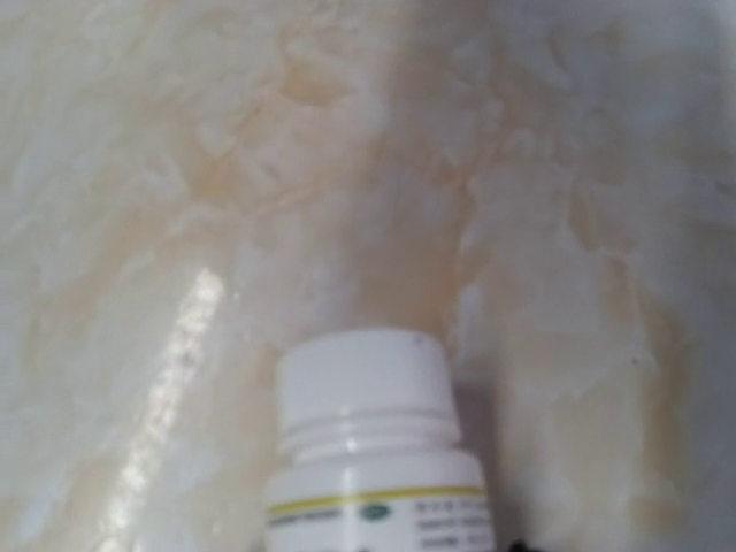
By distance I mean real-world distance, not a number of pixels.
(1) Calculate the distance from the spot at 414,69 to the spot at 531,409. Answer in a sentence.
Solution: The distance of the spot at 414,69 from the spot at 531,409 is about 9.4 cm.
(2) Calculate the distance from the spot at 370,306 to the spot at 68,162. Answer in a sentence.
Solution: The distance of the spot at 370,306 from the spot at 68,162 is about 8.9 cm.
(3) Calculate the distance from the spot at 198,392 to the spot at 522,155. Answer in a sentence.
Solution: The distance of the spot at 198,392 from the spot at 522,155 is about 9.2 cm.
